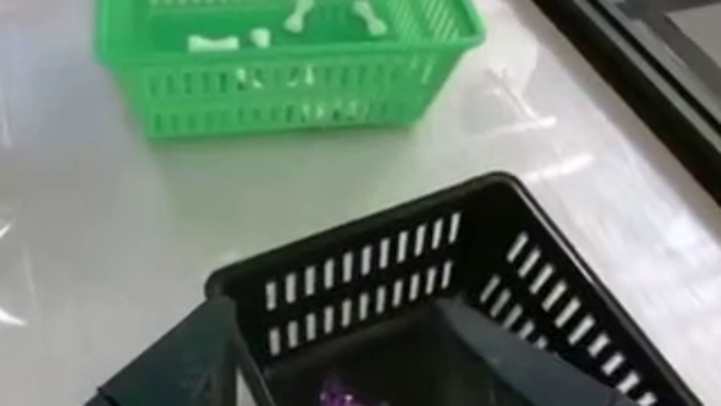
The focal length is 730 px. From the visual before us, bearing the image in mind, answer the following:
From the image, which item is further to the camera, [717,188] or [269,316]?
[717,188]

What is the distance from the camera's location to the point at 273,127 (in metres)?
0.322

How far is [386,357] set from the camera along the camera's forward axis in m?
0.262

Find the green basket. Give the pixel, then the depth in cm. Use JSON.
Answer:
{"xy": [285, 7], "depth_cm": 37.1}

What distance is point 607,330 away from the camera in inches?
8.95

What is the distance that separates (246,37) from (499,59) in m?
0.127

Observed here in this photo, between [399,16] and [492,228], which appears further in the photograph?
[399,16]

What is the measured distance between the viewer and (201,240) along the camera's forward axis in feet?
0.942

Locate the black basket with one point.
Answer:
(472, 294)

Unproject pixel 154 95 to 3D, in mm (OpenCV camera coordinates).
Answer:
(-83, -43, 289)

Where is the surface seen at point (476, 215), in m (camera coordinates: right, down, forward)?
(0.039, 0.004, 0.256)

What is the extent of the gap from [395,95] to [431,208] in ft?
0.280

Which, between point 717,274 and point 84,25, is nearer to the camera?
point 717,274

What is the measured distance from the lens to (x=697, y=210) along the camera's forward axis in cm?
33.0

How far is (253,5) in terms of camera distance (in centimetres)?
36.7

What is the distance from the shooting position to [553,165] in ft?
1.105

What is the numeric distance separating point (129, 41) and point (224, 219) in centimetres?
9.0

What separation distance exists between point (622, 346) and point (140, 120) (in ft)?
0.661

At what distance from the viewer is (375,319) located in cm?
26.5
